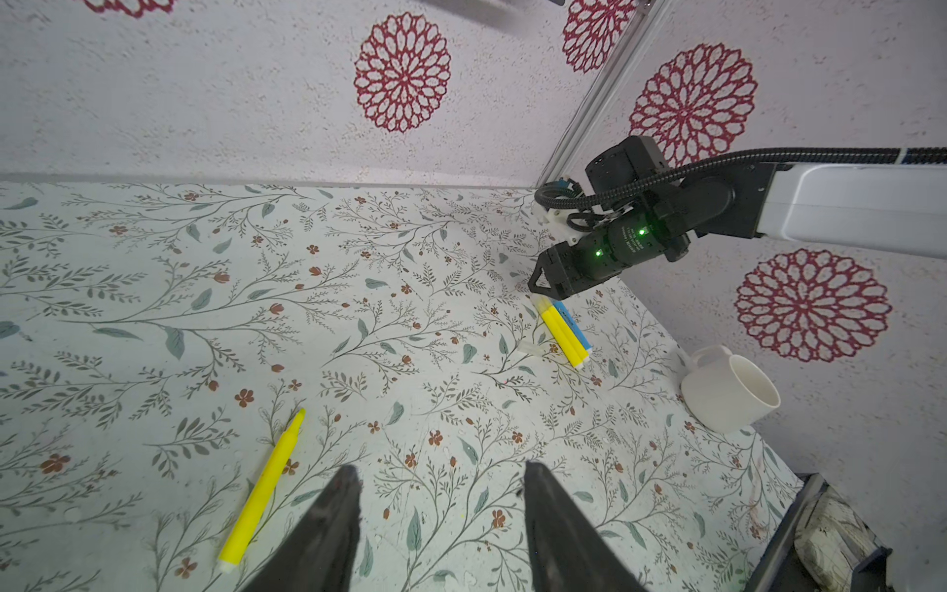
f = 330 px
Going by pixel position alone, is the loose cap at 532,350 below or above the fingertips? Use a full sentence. The loose cap at 532,350 appears above the fingertips in the photo.
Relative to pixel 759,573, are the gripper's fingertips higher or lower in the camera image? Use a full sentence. The gripper's fingertips are higher in the camera image.
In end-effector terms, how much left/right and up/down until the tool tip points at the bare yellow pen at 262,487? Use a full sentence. The offset is 15.5 centimetres to the left and 16.9 centimetres down.
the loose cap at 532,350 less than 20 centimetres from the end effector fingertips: no
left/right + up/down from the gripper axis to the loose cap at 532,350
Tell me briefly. It's 12.1 centimetres to the right and 20.2 centimetres down.
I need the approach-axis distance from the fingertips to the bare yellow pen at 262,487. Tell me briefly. Roughly 11.4 centimetres.
